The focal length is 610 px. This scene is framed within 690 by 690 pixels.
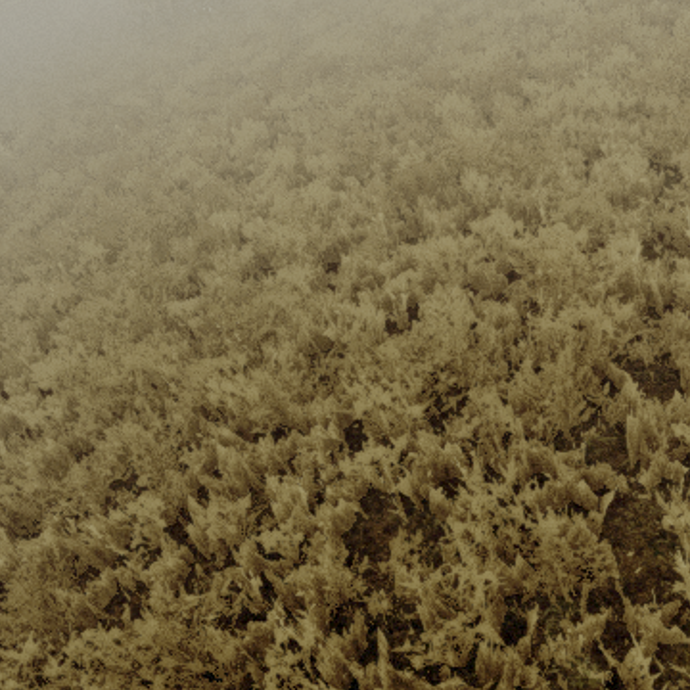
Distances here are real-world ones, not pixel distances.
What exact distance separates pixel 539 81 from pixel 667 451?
637 centimetres

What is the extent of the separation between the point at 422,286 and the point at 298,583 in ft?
10.1

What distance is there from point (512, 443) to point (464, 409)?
611 millimetres

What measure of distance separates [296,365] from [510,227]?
7.49 feet

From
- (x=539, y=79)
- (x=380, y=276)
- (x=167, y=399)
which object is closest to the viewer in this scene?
(x=167, y=399)

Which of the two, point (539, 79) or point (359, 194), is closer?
point (359, 194)

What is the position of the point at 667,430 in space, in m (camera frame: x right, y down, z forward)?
(1.96, 0.52, 3.77)

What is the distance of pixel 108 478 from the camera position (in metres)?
5.03

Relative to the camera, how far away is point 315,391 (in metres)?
5.28

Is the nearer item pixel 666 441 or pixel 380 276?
pixel 666 441

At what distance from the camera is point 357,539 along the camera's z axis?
4092mm

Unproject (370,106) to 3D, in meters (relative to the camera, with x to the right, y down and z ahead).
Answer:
(0.40, -3.80, 9.79)

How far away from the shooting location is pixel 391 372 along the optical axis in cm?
447

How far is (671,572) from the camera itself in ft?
11.0

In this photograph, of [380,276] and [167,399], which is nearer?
[167,399]

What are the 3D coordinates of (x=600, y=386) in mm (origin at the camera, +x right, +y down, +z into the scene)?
(1779, 287, 4313)

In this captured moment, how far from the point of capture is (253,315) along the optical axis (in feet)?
19.1

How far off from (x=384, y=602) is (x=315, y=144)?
714 centimetres

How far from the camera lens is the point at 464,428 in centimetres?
405

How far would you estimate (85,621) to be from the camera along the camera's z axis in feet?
13.5

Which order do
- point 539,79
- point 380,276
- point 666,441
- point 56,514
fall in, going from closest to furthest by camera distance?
point 666,441, point 56,514, point 380,276, point 539,79

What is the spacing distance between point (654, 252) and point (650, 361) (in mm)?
1424

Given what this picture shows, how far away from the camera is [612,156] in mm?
6154
